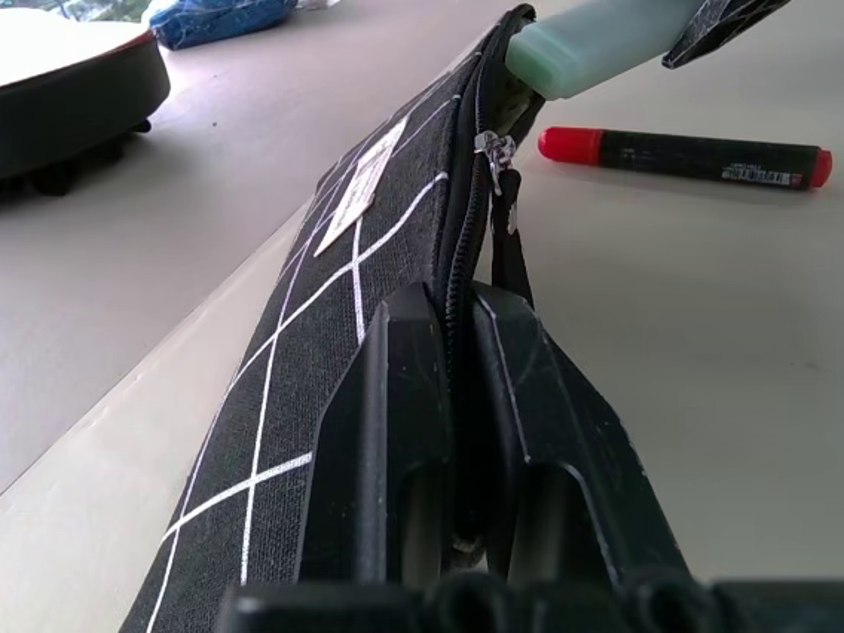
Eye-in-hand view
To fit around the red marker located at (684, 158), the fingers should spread 18 mm.
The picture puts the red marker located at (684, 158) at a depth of 258 mm.
